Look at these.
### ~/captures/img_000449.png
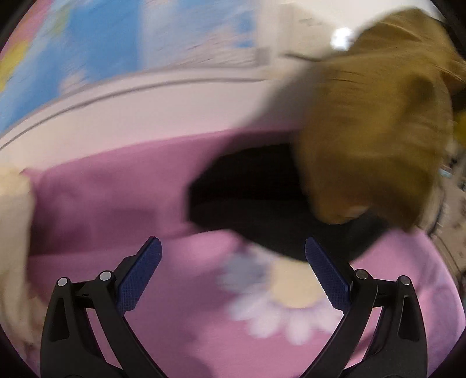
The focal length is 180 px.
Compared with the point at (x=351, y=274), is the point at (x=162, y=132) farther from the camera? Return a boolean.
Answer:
true
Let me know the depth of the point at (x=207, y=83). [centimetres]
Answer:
19.0
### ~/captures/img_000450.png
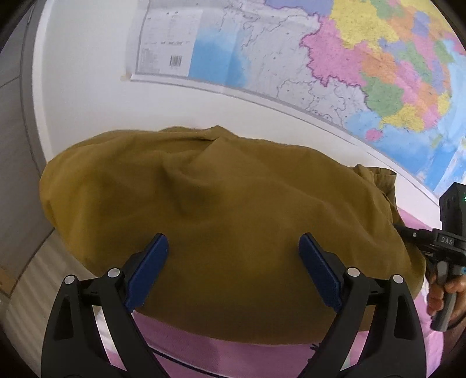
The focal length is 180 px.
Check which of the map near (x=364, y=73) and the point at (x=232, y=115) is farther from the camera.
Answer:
point at (x=232, y=115)
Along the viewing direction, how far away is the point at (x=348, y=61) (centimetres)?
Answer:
18.6
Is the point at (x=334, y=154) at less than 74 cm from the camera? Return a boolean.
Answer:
true
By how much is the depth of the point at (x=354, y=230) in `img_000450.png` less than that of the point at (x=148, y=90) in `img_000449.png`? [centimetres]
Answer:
3.7
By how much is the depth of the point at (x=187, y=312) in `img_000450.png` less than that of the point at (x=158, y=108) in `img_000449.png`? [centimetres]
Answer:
10.0
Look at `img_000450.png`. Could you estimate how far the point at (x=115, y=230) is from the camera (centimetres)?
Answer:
11.1
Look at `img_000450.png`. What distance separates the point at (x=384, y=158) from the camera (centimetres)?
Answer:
26.2
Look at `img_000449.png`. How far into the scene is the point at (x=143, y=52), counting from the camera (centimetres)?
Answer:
13.2
